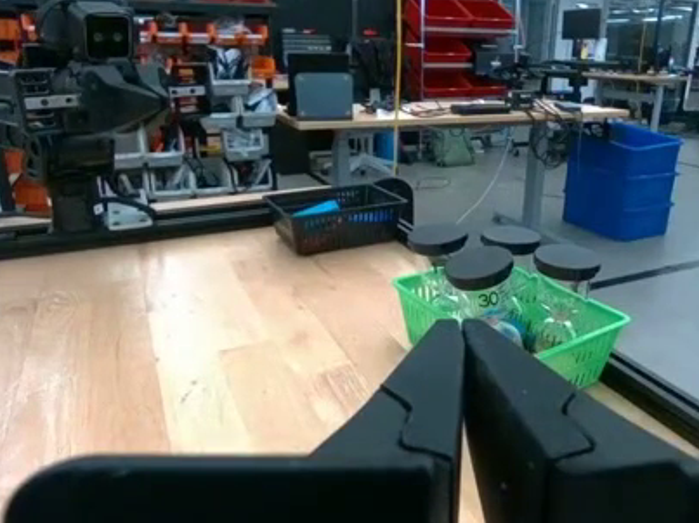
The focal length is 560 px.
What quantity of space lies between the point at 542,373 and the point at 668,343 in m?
2.309

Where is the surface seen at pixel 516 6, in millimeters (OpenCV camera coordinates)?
(1466, -2251, 4746)

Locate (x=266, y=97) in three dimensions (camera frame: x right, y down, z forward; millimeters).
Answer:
(-327, -655, 2265)

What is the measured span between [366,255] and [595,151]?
9.027ft

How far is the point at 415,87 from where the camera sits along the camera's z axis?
436.9 cm

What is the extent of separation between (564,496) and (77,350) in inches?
19.49

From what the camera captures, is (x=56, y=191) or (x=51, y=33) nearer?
(x=51, y=33)

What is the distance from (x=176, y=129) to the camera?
221.7cm

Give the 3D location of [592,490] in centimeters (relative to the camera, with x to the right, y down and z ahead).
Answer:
(2.1, 2.0, 4.7)

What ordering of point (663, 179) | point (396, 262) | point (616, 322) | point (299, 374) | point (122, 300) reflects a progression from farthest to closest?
point (663, 179) > point (396, 262) > point (122, 300) > point (299, 374) > point (616, 322)

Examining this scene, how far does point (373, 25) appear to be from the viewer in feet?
15.057

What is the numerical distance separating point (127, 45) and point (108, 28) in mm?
23

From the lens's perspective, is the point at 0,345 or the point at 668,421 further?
the point at 0,345

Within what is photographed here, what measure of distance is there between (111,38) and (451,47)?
453.7 cm

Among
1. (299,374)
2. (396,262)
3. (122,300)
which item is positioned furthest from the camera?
(396,262)

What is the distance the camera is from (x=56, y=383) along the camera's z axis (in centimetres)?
43.7

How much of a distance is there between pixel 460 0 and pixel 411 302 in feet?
15.849

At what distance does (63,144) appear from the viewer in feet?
2.110

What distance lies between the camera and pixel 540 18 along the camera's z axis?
506.2 centimetres

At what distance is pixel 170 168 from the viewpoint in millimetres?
2250

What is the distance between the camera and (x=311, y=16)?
445.0cm

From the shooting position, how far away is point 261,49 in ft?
7.433
